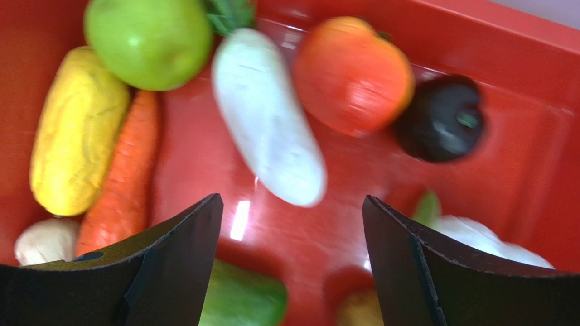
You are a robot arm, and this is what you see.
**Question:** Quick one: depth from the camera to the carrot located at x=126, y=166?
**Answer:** Around 21.3 cm

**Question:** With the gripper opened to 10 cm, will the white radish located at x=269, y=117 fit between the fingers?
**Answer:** Yes

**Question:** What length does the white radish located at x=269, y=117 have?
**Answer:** Around 12.6 cm

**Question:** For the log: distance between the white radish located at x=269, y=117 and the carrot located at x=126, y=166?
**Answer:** Around 11.3 cm

